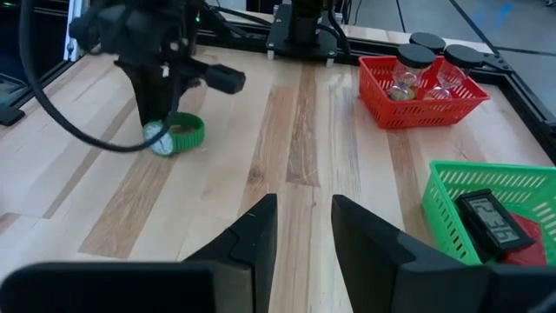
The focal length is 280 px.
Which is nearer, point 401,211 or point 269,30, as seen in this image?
point 401,211

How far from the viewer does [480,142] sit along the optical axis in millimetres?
402

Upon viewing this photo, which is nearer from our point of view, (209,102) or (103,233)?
(103,233)

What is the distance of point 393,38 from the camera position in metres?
0.599

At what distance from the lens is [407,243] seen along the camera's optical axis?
0.067m

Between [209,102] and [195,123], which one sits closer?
[195,123]

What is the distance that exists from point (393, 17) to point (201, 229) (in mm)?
3392

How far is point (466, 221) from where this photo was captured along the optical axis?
0.287m

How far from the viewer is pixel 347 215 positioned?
0.281 ft

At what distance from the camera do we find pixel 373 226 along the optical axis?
0.077 m

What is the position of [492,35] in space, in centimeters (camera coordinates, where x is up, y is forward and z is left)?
(126.5, 289.1, -220.7)

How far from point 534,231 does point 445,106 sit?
17.7 centimetres

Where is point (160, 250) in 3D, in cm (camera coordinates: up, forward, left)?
(-8.6, 26.1, 11.0)

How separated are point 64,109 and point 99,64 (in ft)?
0.386

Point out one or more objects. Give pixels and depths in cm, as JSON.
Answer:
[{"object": "watch", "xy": [177, 135], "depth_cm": 32.5}]

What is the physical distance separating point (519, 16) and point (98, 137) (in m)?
4.525

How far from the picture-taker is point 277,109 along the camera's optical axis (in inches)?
16.33

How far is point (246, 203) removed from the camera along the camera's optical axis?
304 mm
